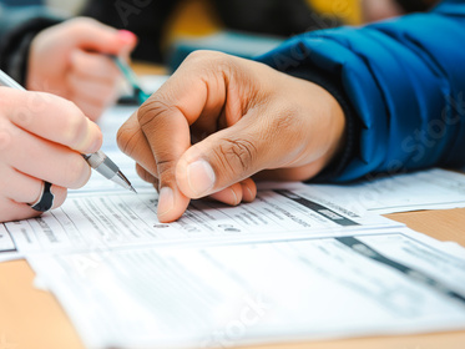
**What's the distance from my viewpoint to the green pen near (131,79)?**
Close to 61.1 cm.

